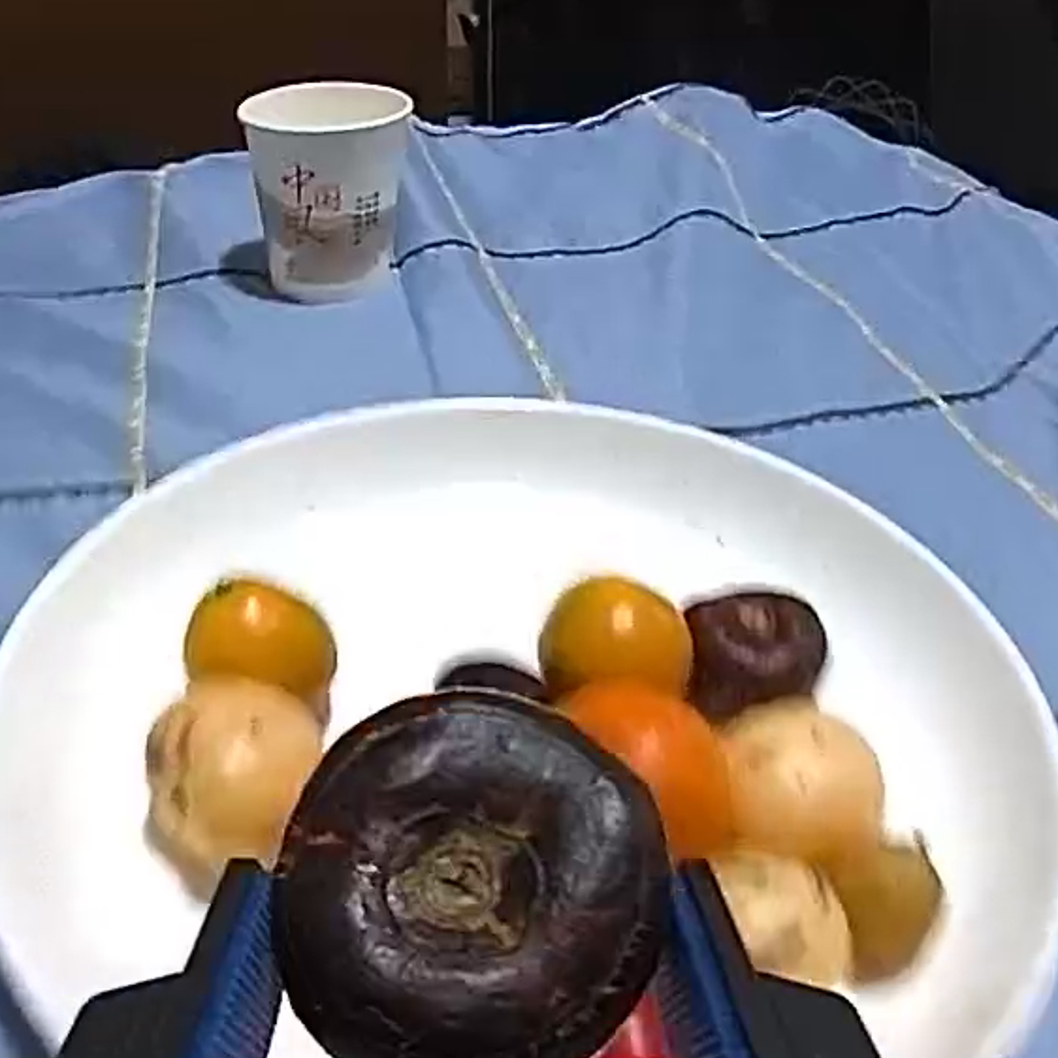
1. is the white plate at (106,665) down or up from the dark purple fruit at (473,891) in the frame
Up
2. Is the paper cup too wide for a parallel gripper with a 50 millimeters stroke?
Yes
3. Imagine someone sliding the dark purple fruit at (473,891) over to the white plate at (106,665). Right or left, in the image?
Left
4. quick one: in the image, would the white plate at (106,665) go down or up to get to the paper cup?
Up
5. For the paper cup, the stationary target, which direction must the white plate at (106,665) be moved horizontally in the image?
Right
6. To reach where the paper cup sits, must the white plate at (106,665) move closer to the camera or farther from the camera?
Farther
